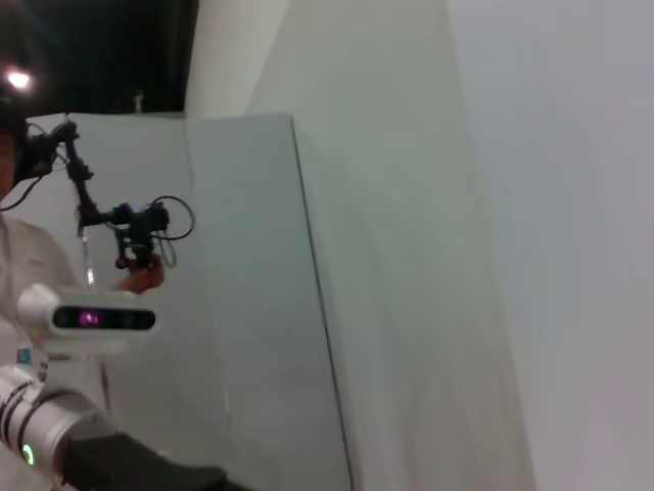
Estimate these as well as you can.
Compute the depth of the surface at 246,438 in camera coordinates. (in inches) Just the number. 83
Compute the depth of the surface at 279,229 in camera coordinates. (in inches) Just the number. 89
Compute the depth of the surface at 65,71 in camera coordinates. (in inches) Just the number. 204
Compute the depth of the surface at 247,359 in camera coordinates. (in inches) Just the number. 85
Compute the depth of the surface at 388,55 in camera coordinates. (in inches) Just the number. 59
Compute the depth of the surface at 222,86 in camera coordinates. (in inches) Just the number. 143
